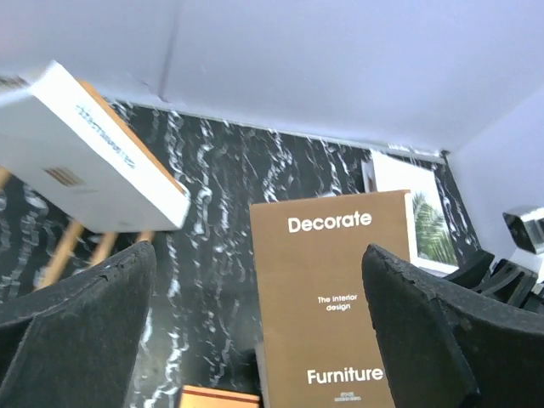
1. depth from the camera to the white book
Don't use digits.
fifteen inches
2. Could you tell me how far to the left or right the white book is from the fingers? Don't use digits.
left: eight inches
